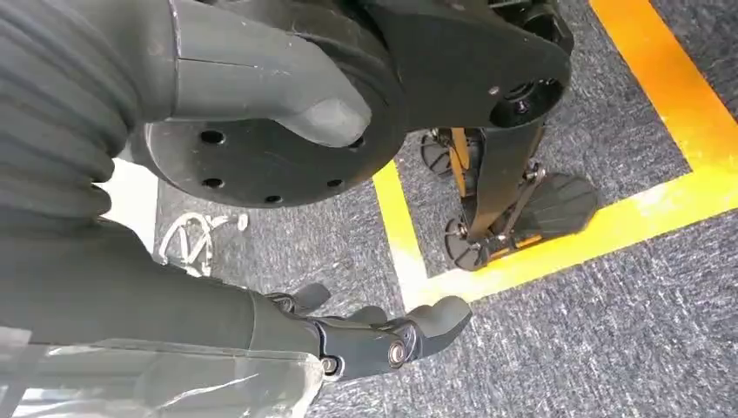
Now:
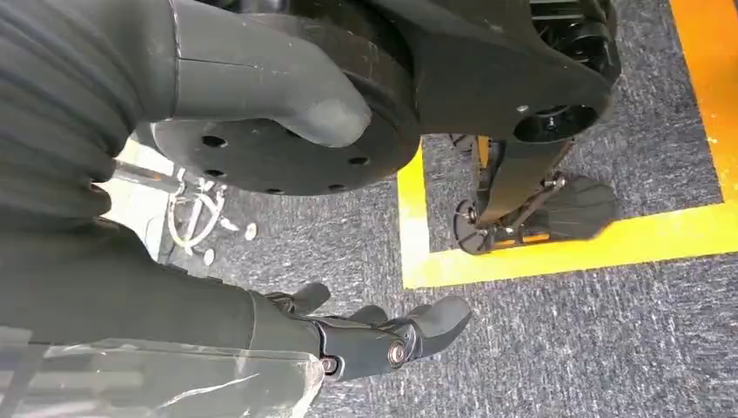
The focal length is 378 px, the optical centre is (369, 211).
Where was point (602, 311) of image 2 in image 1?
[610, 299]
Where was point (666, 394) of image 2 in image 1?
[695, 369]
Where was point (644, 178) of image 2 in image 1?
[615, 164]
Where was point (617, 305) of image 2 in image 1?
[623, 290]
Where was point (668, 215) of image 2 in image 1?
[646, 193]
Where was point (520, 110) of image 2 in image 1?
[492, 93]
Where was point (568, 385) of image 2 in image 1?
[597, 383]
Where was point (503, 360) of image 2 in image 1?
[525, 373]
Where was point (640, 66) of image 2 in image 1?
[584, 67]
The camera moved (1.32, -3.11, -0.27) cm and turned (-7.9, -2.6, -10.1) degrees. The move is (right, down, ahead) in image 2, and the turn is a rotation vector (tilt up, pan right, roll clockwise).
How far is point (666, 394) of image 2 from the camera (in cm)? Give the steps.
In image 1: (695, 369)
Lens distortion: small
Without the rotation = (695, 369) rotated by (7.9, 2.6, 10.1) degrees = (678, 370)
Shift in y = 370 − 394 = -24 px
Pixels from centre = 370 − 211 = 159 px
Depth = (focal length × move down − pixels from centre × move ahead) / shift = (378 × (-3.11) − 159 × (-0.27)) / (-24) = (-1175.58 − (-42.93)) / (-24) = -1132.65 / (-24) = 47.2 cm
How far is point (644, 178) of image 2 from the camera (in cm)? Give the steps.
In image 1: (615, 164)
Lens distortion: small
Without the rotation = (615, 164) rotated by (7.9, 2.6, 10.1) degrees = (655, 156)
Shift in y = 156 − 178 = -22 px
Pixels from centre = 156 − 211 = -55 px
Depth = (focal length × move down − pixels from centre × move ahead) / shift = (378 × (-3.11) − (-55) × (-0.27)) / (-22) = (-1175.58 − 14.85) / (-22) = -1190.43 / (-22) = 54.1 cm
